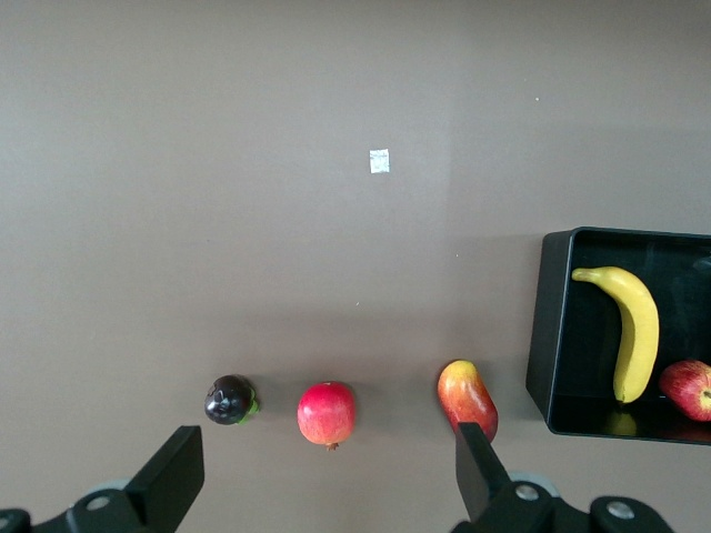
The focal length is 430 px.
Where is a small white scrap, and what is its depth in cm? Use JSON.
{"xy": [379, 156], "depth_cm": 55.6}
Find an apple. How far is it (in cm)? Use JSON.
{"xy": [684, 380], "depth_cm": 53.0}
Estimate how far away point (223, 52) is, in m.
0.54
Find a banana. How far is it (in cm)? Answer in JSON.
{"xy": [620, 283], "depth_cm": 53.3}
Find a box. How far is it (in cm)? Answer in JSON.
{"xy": [576, 319], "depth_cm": 57.7}
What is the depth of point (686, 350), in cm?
57.9
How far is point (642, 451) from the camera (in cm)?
59.7
